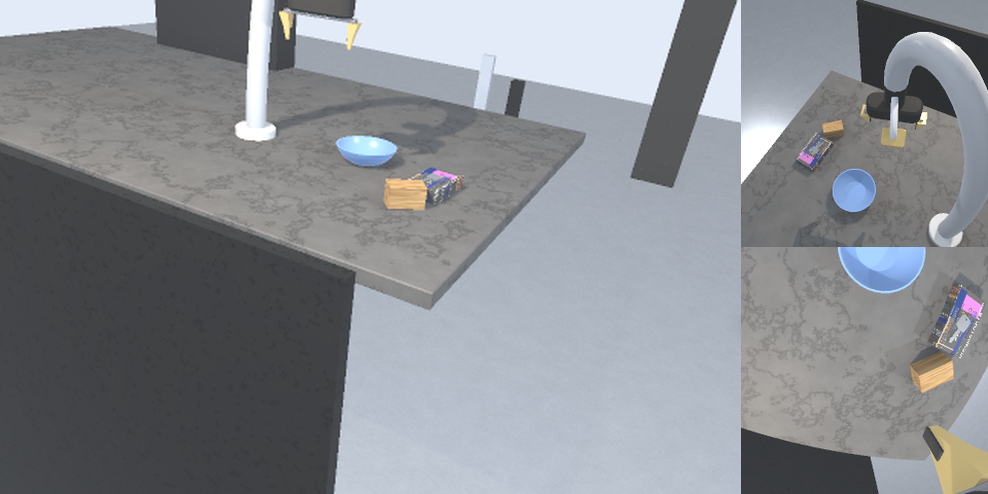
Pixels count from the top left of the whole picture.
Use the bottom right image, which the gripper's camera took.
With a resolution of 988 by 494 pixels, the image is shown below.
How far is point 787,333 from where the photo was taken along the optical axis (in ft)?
1.034

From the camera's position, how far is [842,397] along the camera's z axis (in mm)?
391

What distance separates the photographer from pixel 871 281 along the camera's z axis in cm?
28.8

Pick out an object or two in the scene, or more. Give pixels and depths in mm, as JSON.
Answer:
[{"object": "bowl", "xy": [881, 247], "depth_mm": 281}, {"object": "key", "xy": [960, 325], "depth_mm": 342}, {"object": "block", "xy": [932, 371], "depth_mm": 354}]

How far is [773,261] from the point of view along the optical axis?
0.259m

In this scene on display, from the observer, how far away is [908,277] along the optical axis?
28.9 cm

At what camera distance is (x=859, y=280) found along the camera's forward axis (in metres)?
0.273

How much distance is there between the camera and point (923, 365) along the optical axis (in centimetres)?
37.2
